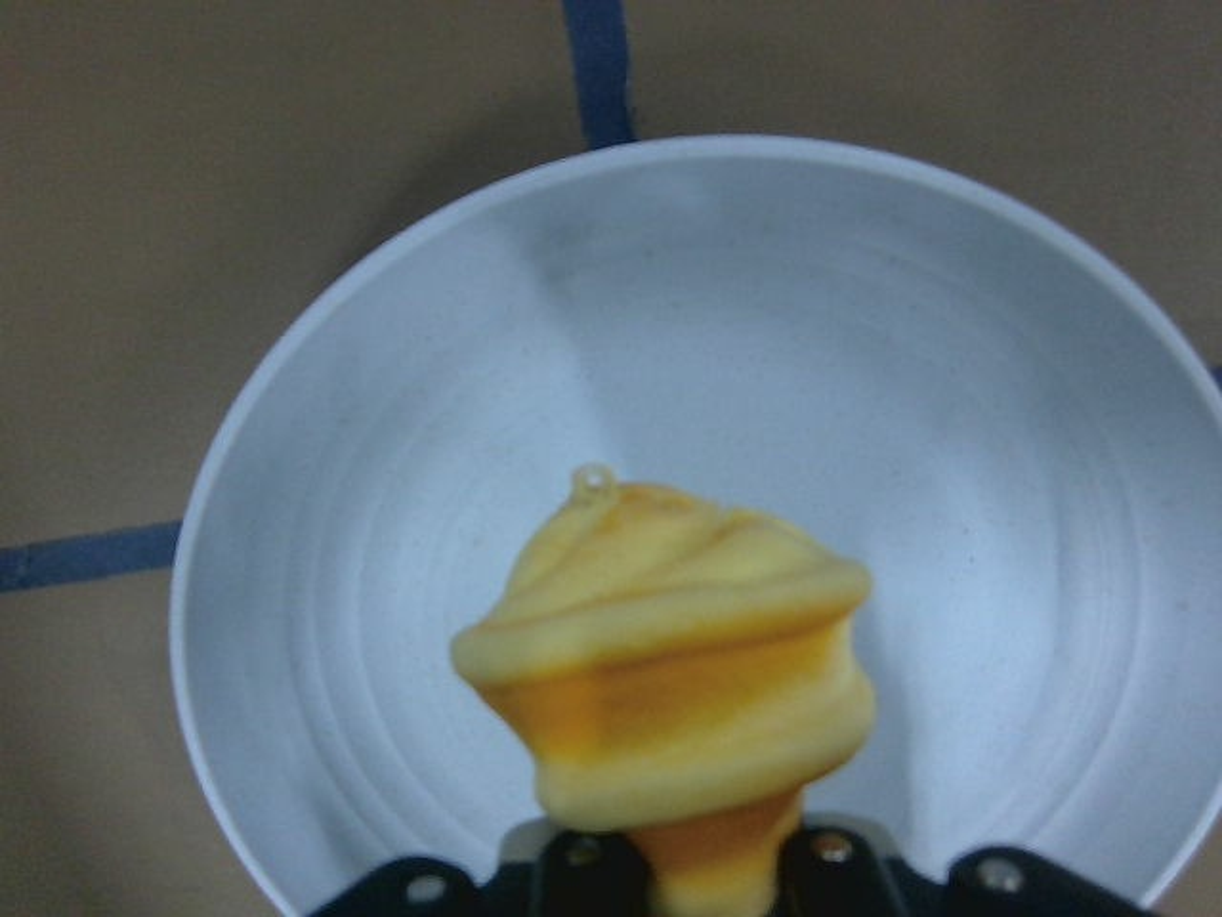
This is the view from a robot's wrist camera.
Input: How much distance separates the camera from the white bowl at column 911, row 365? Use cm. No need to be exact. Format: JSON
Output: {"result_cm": 17}
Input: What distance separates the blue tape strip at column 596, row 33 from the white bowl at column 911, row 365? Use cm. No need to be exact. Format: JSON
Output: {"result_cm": 8}
